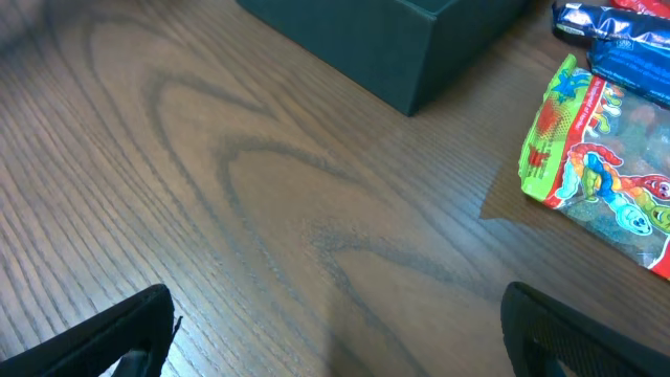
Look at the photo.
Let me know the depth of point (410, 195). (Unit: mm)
216mm.
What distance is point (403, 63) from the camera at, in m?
0.211m.
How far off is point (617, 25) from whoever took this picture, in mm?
263mm.
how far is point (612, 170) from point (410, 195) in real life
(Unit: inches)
4.8in.
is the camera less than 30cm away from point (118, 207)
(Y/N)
Y.
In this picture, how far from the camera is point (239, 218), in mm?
207mm.
